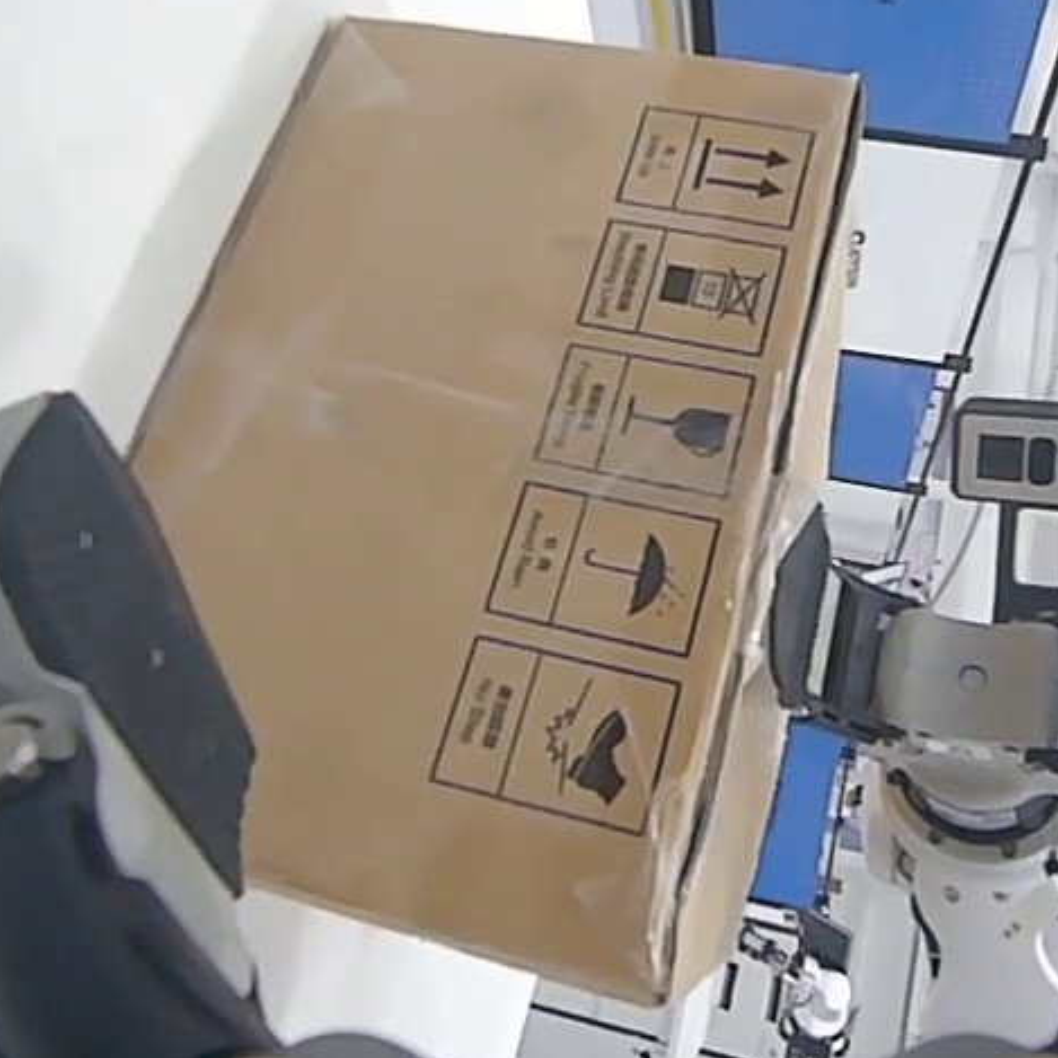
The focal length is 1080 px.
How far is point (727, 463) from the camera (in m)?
0.239
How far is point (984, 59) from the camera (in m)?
2.995
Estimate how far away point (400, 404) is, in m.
0.255
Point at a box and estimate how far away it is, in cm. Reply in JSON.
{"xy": [479, 459], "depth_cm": 24.7}
